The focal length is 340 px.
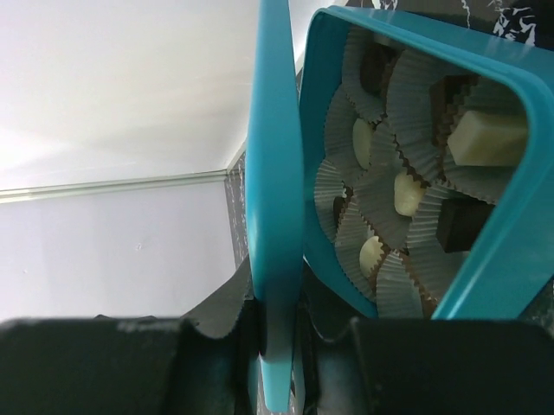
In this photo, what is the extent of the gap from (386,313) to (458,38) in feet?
0.579

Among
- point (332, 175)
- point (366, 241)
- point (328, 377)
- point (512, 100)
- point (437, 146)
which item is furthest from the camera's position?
point (332, 175)

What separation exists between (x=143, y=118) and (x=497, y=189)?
54.2cm

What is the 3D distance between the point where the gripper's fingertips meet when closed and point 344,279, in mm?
143

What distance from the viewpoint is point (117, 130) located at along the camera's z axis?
23.44 inches

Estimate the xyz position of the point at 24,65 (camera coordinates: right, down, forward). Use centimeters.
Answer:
(-27.8, -15.9, 36.4)

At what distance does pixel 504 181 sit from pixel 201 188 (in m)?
1.010

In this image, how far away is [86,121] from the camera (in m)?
0.533

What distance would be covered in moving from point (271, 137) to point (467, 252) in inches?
5.95

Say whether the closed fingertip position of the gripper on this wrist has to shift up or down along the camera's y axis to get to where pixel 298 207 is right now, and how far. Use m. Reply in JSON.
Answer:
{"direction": "up", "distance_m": 0.020}

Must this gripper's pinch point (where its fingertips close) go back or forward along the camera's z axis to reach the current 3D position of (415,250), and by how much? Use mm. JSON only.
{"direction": "forward", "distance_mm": 54}

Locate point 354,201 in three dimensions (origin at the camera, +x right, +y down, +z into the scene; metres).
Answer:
(0.057, -0.007, 0.262)

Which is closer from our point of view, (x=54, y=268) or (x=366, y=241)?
(x=366, y=241)

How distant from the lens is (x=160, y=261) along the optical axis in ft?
3.414

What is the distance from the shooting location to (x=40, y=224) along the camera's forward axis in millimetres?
951

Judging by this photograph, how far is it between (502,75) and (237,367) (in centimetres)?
10.9

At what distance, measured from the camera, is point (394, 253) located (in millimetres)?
223

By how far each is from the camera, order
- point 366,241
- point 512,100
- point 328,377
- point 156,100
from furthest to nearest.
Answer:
point 156,100 > point 366,241 > point 512,100 > point 328,377

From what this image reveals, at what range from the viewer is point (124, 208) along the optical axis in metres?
1.021

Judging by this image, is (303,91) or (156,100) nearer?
(303,91)

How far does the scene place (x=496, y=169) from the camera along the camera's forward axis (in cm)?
15.3

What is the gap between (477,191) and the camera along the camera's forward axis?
0.155m

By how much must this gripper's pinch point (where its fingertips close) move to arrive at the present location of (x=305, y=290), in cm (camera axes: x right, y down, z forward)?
(0.9, 0.3, -5.4)

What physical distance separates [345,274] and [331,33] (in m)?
0.183

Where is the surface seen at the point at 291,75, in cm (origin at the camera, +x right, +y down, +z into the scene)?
(0.3, -3.4, 8.4)

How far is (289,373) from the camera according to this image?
0.106 meters

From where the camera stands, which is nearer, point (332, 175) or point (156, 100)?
point (332, 175)
